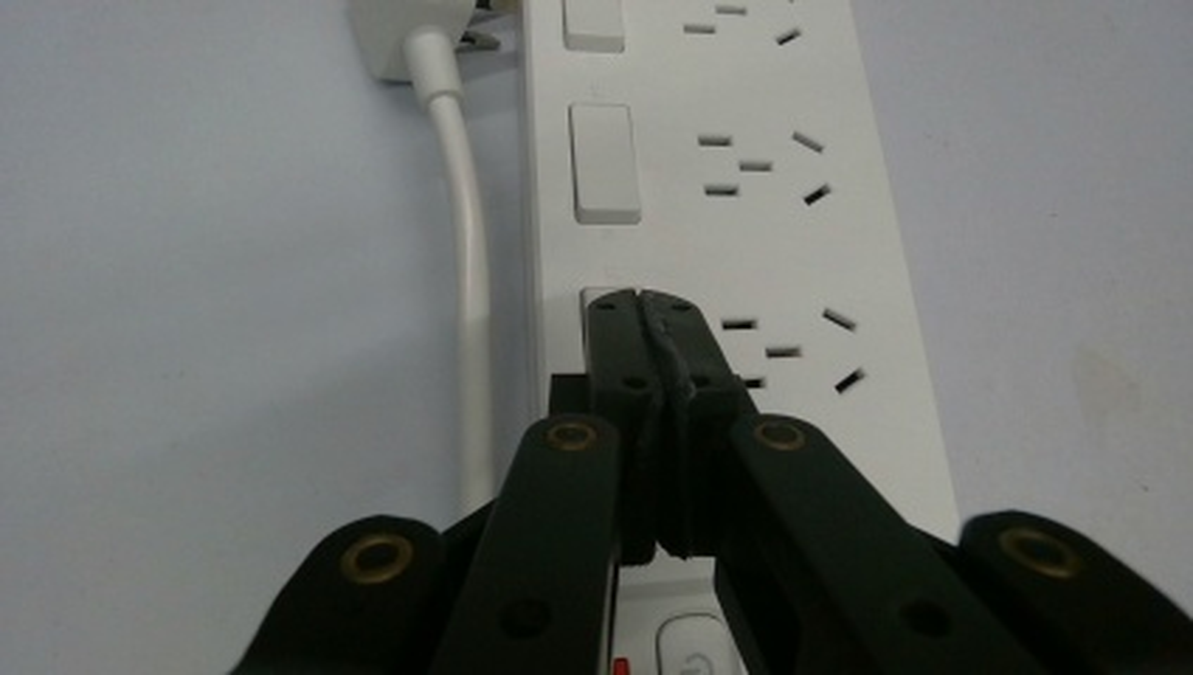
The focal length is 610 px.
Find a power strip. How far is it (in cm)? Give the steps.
Location: (710, 189)
Edges: (533, 276), (904, 265)
Apparent size = √((904 - 533)² + (276 - 265)²) = 371 px
Physical size ≈ 8.6 cm
Depth = focal length · physical size / apparent size = 610 · 8.6 / 371 = 14.1 cm
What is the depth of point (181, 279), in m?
0.140
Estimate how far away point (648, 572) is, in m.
0.114
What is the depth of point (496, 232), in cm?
15.6
